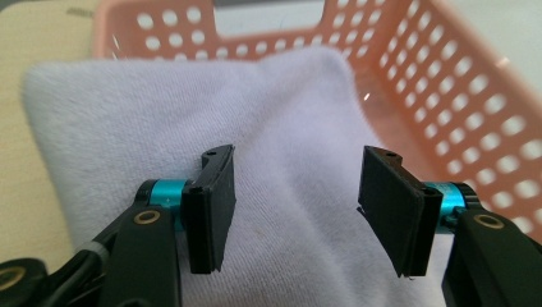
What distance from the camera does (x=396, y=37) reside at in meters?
0.219

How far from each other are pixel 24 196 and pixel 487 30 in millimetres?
447

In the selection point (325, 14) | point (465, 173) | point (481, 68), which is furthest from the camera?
point (325, 14)

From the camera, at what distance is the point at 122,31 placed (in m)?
0.168

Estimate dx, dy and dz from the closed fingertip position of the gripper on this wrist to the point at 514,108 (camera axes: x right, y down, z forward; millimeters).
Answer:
(119, -31, 32)

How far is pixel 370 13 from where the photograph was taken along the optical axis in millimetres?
213

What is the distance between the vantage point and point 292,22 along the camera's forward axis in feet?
0.950

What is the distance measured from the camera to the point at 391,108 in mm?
234

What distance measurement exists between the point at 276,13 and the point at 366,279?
26.6cm

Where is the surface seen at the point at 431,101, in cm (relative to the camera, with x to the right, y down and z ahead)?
(11.5, -3.7, 19.8)

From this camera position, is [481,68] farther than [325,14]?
No

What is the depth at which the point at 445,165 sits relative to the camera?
194mm

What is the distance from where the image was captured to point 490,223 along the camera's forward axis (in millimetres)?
65

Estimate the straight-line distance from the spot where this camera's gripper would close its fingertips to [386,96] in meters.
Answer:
0.165

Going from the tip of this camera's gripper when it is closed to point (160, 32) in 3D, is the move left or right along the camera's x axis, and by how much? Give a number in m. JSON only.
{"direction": "left", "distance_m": 0.083}

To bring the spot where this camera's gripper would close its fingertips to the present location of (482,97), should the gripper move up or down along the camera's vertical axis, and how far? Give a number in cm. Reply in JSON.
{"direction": "up", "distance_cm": 4.0}

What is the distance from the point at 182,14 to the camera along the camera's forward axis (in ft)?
0.583

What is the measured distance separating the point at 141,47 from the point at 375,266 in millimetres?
198

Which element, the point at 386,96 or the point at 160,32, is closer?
the point at 160,32

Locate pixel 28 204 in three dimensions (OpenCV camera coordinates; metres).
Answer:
(-0.158, 0.033, 0.179)

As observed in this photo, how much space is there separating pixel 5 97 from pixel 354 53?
28.8cm

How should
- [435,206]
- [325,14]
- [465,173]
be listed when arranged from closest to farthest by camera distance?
[435,206]
[465,173]
[325,14]

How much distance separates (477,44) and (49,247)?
0.281 meters

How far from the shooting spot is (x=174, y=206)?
0.076 metres

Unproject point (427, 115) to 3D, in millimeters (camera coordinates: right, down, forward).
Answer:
(115, -28, 203)

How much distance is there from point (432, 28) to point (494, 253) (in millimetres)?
180

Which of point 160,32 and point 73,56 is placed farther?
point 73,56
